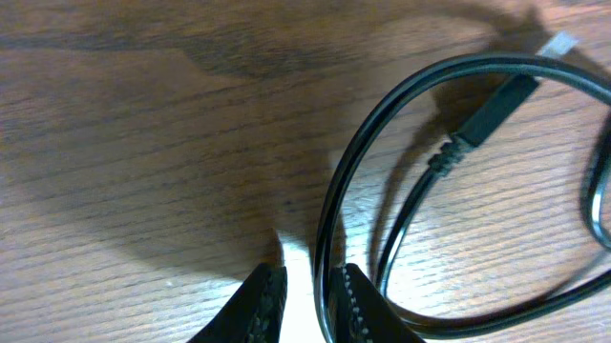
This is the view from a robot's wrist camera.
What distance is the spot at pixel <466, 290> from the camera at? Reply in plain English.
11.1 cm or so.

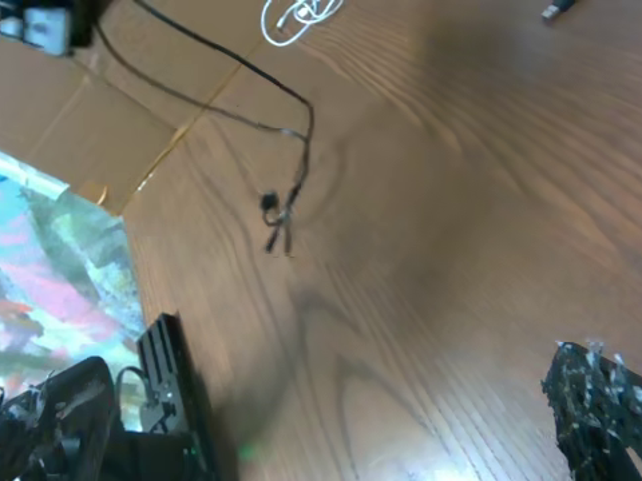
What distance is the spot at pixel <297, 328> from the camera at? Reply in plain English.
44.4 cm or so.

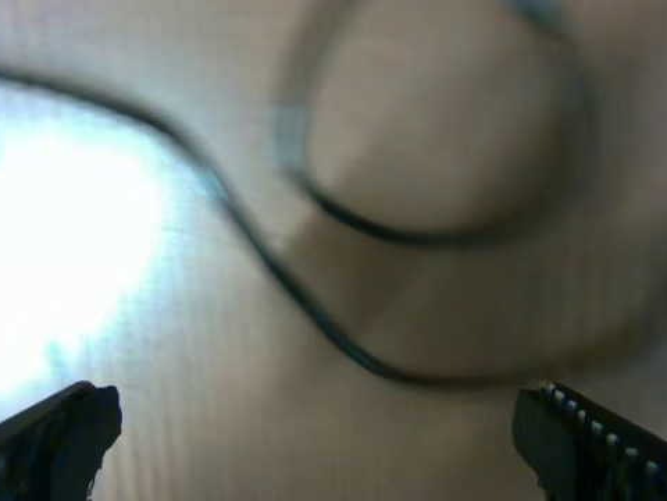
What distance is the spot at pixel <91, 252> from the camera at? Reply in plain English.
16.0 cm or so.

